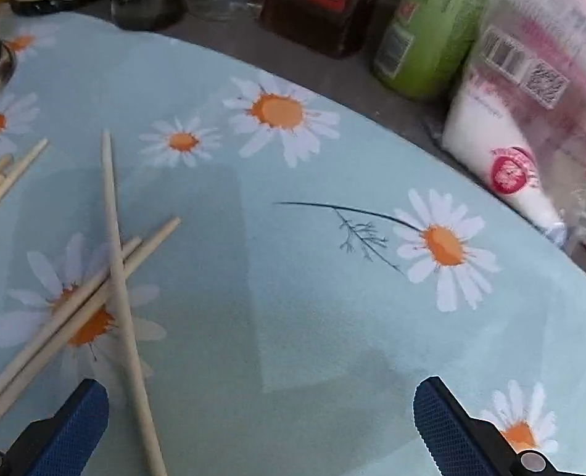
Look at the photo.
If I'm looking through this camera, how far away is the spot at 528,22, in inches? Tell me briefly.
The camera is 5.5 inches from the spot at 528,22.
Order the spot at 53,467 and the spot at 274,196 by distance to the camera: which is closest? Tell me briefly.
The spot at 53,467 is nearer the lens.
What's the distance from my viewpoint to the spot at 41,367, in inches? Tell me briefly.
4.1 inches from the camera.
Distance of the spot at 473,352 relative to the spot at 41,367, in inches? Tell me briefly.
Close to 6.6 inches.
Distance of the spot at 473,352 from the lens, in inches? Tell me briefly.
The camera is 5.7 inches from the spot at 473,352.
